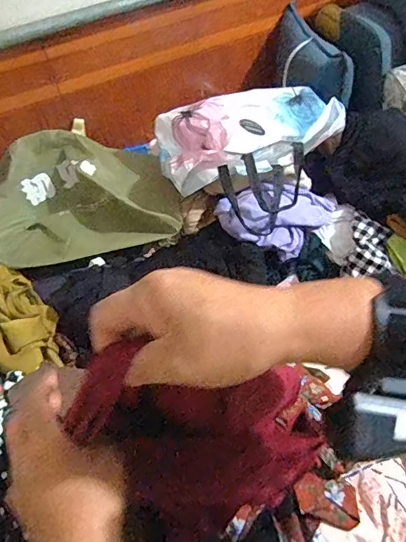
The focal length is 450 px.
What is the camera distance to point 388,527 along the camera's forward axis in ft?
2.464

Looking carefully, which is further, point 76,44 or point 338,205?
point 76,44

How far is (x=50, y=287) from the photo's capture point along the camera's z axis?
102.4 centimetres

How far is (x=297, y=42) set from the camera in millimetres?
1177

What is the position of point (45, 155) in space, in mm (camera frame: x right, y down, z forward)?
(-414, -304, 1176)

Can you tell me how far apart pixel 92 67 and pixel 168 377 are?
1120mm

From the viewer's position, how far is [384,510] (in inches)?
29.86

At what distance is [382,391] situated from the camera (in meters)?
0.244

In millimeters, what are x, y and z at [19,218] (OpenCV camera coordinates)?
(-468, -135, 1158)

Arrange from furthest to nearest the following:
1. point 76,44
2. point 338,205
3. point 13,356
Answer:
point 76,44
point 338,205
point 13,356

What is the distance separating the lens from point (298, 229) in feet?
3.215

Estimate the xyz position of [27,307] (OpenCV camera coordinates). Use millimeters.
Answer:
(-370, 77, 967)

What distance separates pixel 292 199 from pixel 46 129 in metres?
0.670

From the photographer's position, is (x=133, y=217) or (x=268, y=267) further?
(x=133, y=217)

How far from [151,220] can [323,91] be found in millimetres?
571

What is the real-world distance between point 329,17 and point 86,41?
654 mm

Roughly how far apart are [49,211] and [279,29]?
0.822 m

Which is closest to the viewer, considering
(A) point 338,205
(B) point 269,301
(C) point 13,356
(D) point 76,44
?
(B) point 269,301

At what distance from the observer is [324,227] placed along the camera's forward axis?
990mm

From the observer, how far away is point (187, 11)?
3.785ft

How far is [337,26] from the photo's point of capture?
1173mm

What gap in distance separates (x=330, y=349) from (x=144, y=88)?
1195 millimetres

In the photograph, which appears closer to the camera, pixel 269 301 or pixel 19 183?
pixel 269 301
